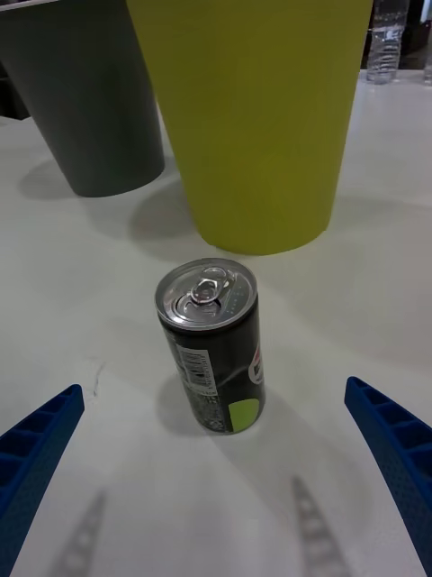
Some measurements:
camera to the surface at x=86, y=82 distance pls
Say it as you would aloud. forty-one centimetres
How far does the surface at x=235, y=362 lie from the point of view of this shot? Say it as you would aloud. eighteen centimetres
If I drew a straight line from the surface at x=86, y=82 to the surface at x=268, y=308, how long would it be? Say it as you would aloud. thirty-four centimetres
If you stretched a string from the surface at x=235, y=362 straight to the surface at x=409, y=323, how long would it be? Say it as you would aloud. seventeen centimetres
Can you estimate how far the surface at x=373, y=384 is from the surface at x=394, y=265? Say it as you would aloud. thirteen centimetres
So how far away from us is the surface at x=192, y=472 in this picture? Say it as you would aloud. twenty-one centimetres
